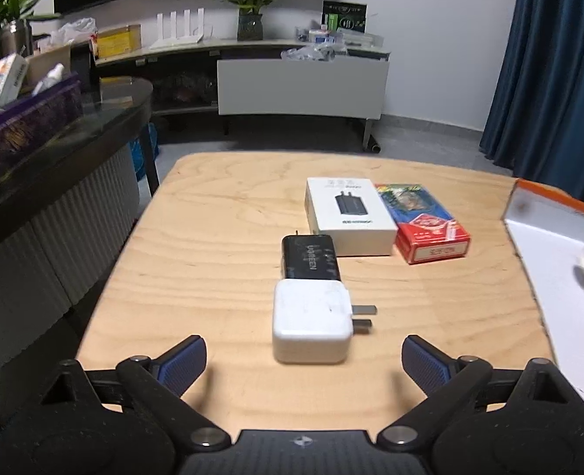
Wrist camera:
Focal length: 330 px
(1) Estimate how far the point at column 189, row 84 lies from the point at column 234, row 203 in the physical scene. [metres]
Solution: 1.069 metres
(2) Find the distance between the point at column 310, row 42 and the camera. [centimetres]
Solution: 106.7 centimetres
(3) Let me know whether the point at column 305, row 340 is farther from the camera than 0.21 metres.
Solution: no
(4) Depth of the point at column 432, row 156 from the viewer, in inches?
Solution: 52.9 inches
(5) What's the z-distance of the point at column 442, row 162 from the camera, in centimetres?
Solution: 130.8 centimetres
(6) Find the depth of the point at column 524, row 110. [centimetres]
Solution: 115.1 centimetres
